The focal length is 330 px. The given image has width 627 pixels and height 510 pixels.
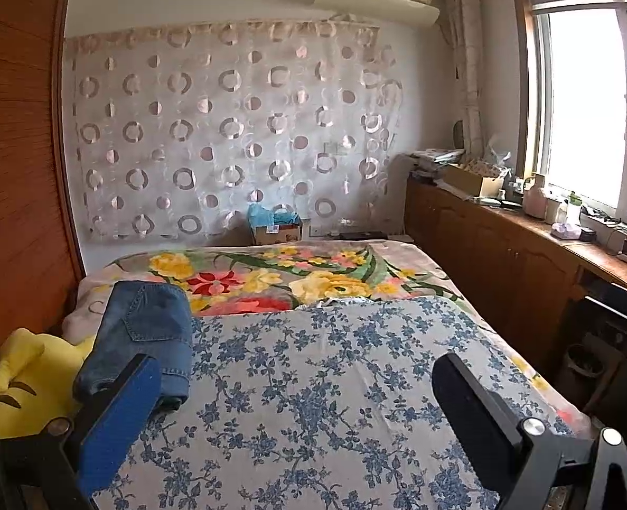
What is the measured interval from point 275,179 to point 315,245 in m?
0.716

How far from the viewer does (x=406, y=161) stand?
7.311ft

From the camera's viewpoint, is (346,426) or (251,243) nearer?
(346,426)

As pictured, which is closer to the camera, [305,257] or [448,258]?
[305,257]

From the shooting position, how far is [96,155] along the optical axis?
1.675 m

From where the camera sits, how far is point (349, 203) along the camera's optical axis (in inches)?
88.09

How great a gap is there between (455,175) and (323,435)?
1890 millimetres

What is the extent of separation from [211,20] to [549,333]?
2521 millimetres

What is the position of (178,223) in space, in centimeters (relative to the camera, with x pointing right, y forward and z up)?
(-87.1, 199.0, 21.1)

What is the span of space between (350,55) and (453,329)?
1956mm

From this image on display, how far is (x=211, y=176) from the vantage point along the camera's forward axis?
1949 mm

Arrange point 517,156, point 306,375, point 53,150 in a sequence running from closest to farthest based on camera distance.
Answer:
1. point 306,375
2. point 53,150
3. point 517,156

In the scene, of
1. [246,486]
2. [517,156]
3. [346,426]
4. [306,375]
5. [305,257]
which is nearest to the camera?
[246,486]

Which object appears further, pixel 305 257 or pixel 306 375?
pixel 305 257

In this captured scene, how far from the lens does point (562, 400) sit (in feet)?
2.083

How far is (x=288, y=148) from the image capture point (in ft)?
6.644

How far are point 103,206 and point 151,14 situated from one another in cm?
130.3

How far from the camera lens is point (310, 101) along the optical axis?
1931mm

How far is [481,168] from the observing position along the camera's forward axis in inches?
69.99

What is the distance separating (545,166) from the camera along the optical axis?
62.14 inches

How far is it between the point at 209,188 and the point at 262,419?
1.827m

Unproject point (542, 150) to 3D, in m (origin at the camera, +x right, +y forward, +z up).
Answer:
(1.416, 1.576, 0.653)

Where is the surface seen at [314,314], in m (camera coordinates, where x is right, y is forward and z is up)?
(0.002, 0.587, -0.107)
